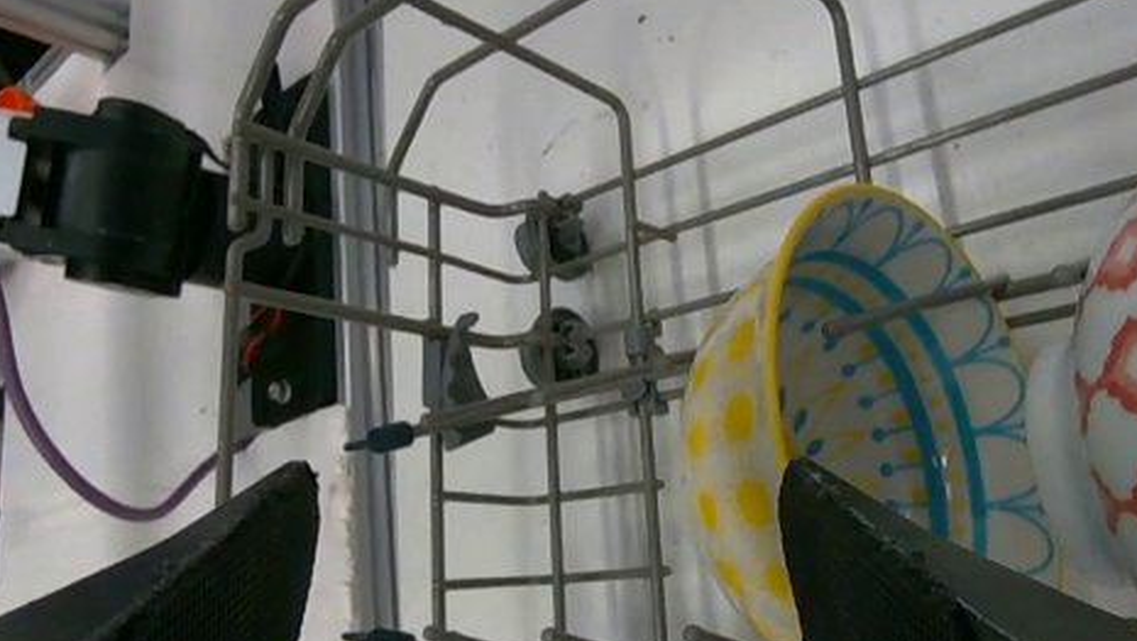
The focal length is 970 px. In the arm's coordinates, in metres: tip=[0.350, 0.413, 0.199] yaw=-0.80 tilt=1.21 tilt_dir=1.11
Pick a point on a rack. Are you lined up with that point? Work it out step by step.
Rack: at (624, 377)
Where the gripper would land if lowered vertically: (715, 468)
Gap right in the image: about -0.096 m
Gap up in the image: about 0.039 m
Image right, in the arm's axes = (cos(yaw), sin(yaw)) = (cos(-0.80), sin(-0.80)) = (0.697, -0.717)
Image up, in the arm's axes = (-sin(yaw), cos(yaw)) = (0.717, 0.697)
Move = gap right * image right + gap up * image up = -0.096 * (0.697, -0.717) + 0.039 * (0.717, 0.697) = (-0.039, 0.096) m
Goal = tip + move = (0.350, 0.413) + (-0.039, 0.096) = (0.311, 0.509) m
Length of the move = sqrt((-0.039)^2 + 0.096^2) = 0.104 m
Lined up (within 0.02 m)? 0.104 >= 0.02, so no
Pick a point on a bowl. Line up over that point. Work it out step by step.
Bowl: at (908, 407)
Where the gripper would land if lowered vertically: (715, 468)
Gap right in the image: about 0.001 m
Gap up in the image: about 0.020 m
Image right, in the arm's axes = (cos(yaw), sin(yaw)) = (cos(-0.80), sin(-0.80)) = (0.697, -0.717)
Image up, in the arm's axes = (-sin(yaw), cos(yaw)) = (0.717, 0.697)
Move = gap right * image right + gap up * image up = 0.001 * (0.697, -0.717) + 0.020 * (0.717, 0.697) = (0.015, 0.013) m
Goal = tip + move = (0.350, 0.413) + (0.015, 0.013) = (0.365, 0.426) m
Length of the move = sqrt(0.015^2 + 0.013^2) = 0.01985 m
Lined up to begin with (within 0.02 m)? 0.01985 < 0.02, so yes
